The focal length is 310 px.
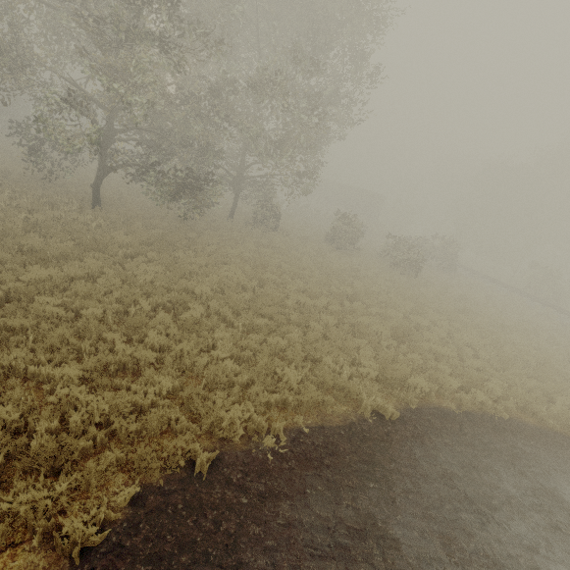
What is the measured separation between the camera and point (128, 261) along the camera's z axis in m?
12.0

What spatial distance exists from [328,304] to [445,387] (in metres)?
5.27

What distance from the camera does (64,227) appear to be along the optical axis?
12656mm

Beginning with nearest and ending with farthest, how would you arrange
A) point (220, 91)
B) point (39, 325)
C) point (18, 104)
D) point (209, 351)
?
point (39, 325) → point (209, 351) → point (220, 91) → point (18, 104)

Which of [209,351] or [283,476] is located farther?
[209,351]

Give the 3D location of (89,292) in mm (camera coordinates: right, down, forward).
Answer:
(-5440, 231, 8617)

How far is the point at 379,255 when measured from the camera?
26.7 meters

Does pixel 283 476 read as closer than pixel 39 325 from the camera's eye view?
Yes

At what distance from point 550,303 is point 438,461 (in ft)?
92.1

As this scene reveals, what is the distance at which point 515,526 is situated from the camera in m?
6.11

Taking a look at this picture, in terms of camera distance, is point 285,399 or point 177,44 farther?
point 177,44

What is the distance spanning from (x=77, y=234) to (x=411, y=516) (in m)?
14.2

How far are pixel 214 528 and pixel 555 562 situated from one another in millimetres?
6239

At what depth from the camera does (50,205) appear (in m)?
14.2

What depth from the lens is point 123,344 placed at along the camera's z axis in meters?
6.83

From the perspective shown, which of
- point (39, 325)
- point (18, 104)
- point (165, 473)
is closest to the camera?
point (165, 473)

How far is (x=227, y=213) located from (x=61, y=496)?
25.4 meters

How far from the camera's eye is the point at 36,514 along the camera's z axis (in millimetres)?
3868

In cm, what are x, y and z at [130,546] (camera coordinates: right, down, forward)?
(-203, 346, 398)

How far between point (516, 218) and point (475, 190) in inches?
303

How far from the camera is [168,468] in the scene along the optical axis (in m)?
5.09

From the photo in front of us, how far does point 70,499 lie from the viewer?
426 cm

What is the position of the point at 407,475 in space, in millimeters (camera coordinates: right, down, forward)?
(2552, 3981, 6474)
